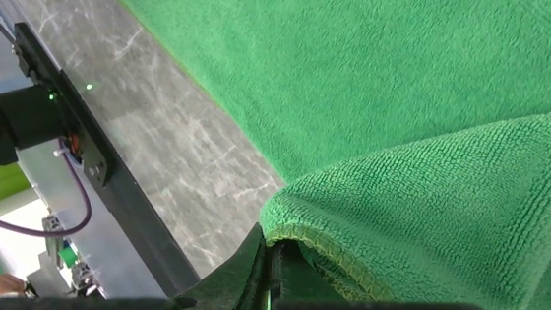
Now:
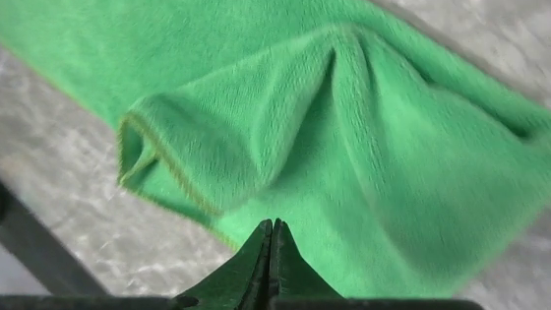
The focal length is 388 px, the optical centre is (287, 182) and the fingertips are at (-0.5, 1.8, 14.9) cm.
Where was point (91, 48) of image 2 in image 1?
[239, 44]
